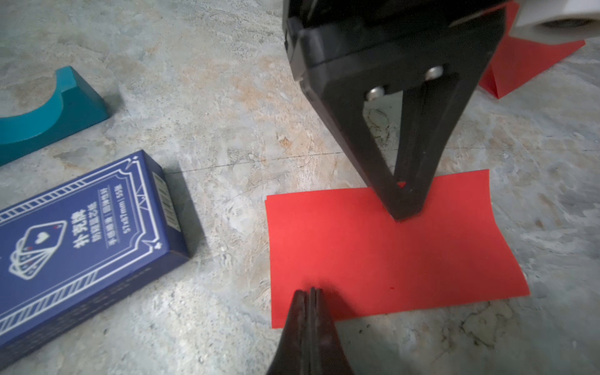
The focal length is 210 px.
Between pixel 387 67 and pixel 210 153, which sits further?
pixel 210 153

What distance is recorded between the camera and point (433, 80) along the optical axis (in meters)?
0.083

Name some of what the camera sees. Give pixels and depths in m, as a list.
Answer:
- card box (81, 233): 0.093 m
- red paper (389, 259): 0.104 m
- tabletop (227, 113): 0.153 m

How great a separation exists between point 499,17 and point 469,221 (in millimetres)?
87

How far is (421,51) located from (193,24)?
0.231 meters

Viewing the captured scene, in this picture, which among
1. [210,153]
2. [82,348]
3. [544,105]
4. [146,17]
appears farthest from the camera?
[146,17]

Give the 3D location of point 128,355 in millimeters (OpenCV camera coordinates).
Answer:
(-76, 68, 90)

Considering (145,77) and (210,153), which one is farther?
(145,77)

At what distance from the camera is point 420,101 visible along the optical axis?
3.66 inches

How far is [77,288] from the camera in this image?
0.084m

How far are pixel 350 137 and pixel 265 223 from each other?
0.064 metres

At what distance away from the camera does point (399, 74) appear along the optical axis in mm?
69

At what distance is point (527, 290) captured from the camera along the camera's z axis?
0.100 m

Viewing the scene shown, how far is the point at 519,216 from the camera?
11.7cm

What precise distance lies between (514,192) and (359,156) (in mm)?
109

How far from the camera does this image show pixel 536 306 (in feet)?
0.317

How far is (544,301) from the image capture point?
0.098 metres

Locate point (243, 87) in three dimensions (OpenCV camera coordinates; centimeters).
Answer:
(-4.9, -7.2, 16.6)
